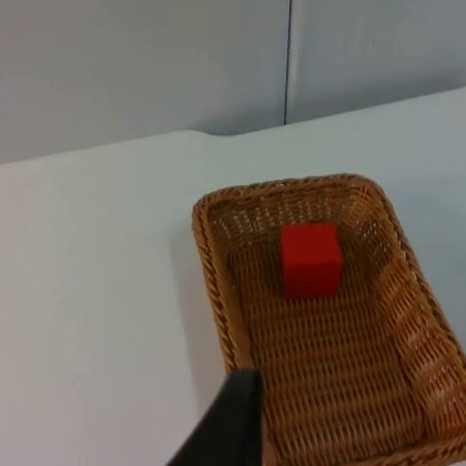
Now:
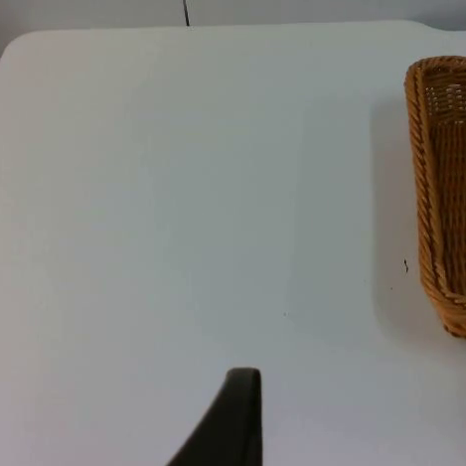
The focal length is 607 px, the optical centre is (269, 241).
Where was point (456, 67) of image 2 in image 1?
[238, 197]
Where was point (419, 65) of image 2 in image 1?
[202, 203]
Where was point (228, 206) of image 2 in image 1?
[32, 395]
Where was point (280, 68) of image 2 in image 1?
[66, 207]
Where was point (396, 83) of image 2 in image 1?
[188, 206]
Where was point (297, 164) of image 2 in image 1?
[101, 323]
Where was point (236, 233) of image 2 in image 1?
[47, 428]
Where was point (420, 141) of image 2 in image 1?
[217, 294]
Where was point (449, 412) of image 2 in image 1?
out of view
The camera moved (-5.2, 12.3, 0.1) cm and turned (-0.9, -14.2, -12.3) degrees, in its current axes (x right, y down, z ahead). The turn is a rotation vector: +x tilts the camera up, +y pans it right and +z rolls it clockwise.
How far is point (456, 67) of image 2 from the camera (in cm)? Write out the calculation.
Match in image 1: (238, 197)
Lens distortion: small
Without the rotation = (238, 197) rotated by (0.9, 14.2, 12.3) degrees = (400, 197)
Shift in y = 197 - 67 = 130 px
Pixels from centre = 197 - 241 = -44 px
Depth = (focal length * move down - pixels from centre * move ahead) / shift = (607 * 12.3 - (-44) * 0.1) / 130 = (7466.1 - (-4.4)) / 130 = 7470.5 / 130 = 57.5 cm
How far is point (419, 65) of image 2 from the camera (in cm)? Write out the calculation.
Match in image 1: (202, 203)
Lens distortion: small
Without the rotation = (202, 203) rotated by (0.9, 14.2, 12.3) degrees = (363, 196)
Shift in y = 196 - 65 = 131 px
Pixels from centre = 196 - 241 = -45 px
Depth = (focal length * move down - pixels from centre * move ahead) / shift = (607 * 12.3 - (-45) * 0.1) / 131 = (7466.1 - (-4.5)) / 131 = 7470.6 / 131 = 57.0 cm
